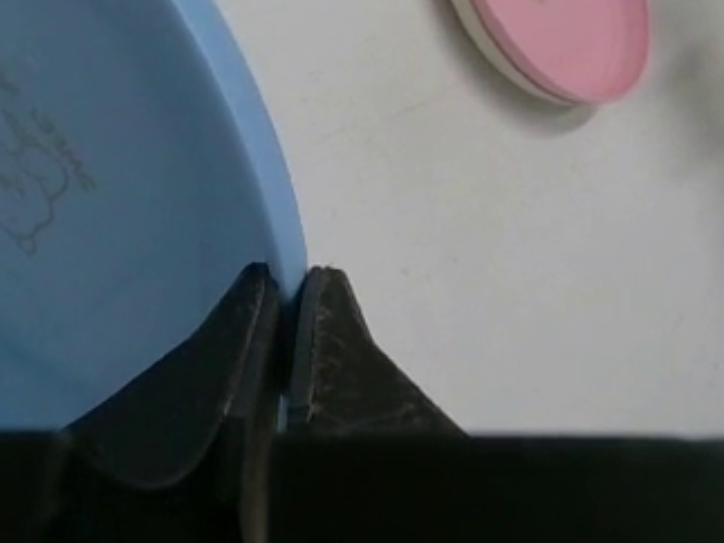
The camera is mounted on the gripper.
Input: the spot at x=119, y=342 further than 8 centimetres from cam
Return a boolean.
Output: true
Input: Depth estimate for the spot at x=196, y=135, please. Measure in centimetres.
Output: Depth: 15.0 centimetres.
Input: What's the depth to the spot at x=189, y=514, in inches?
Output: About 2.5 inches.
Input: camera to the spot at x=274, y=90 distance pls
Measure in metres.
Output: 0.446 metres.
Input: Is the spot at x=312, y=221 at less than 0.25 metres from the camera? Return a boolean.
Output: false
